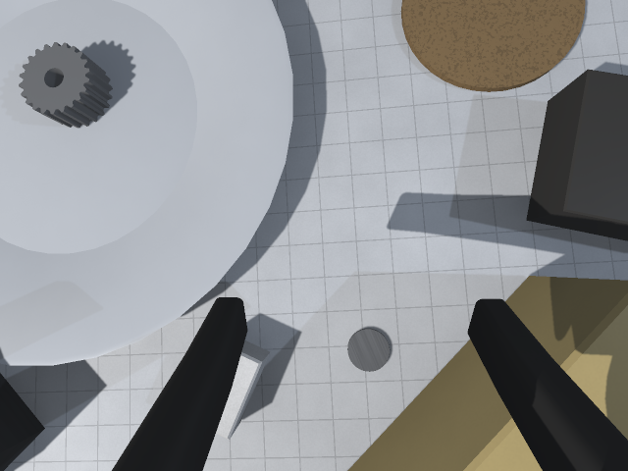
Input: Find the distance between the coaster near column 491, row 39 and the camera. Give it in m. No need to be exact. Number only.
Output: 0.18
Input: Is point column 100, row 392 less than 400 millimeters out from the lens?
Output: yes
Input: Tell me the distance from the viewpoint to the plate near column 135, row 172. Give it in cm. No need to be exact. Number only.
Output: 18
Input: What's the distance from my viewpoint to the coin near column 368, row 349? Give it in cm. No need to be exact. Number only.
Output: 17
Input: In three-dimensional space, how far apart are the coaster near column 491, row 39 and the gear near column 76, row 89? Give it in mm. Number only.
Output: 216
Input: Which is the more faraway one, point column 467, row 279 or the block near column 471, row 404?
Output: point column 467, row 279
